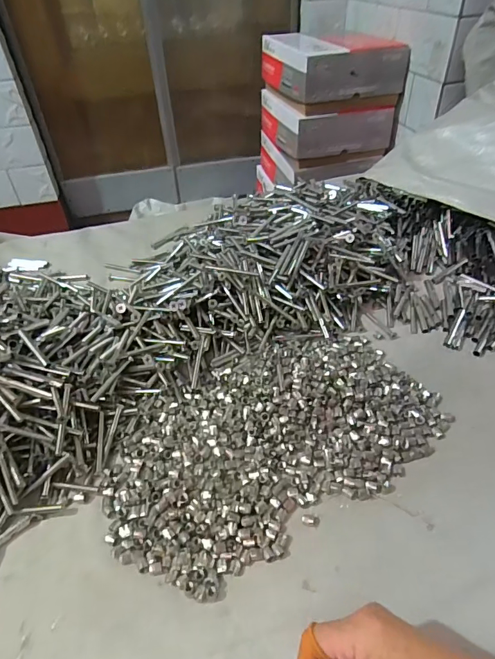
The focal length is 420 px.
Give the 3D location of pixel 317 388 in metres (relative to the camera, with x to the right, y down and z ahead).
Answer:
(0.083, 0.070, 0.502)

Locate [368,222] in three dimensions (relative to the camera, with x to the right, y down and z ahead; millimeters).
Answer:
(193, -171, 676)

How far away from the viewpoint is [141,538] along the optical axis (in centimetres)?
40.1

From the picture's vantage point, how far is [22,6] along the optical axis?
123.1 cm

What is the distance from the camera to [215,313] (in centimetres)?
60.7

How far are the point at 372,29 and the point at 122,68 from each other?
0.81 meters

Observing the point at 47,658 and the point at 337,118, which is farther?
the point at 337,118

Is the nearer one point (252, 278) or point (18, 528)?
point (18, 528)

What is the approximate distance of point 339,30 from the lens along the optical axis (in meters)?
1.38

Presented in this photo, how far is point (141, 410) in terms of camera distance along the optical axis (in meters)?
0.51

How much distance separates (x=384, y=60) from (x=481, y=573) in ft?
3.90

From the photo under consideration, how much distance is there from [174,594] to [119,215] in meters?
1.58

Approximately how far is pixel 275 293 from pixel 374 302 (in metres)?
0.15

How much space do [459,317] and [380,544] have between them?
328mm

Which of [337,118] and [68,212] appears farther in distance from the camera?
[68,212]

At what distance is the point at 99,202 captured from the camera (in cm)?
167.0

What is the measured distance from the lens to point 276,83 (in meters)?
1.23

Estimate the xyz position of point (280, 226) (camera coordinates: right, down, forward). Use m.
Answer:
(0.050, -0.156, 0.642)

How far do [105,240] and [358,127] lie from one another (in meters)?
0.81

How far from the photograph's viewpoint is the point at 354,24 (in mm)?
1340

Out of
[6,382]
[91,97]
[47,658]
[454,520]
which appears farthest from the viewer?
[91,97]

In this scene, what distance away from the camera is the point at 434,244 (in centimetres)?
69.4

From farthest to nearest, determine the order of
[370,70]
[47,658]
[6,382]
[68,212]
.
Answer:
1. [68,212]
2. [370,70]
3. [6,382]
4. [47,658]
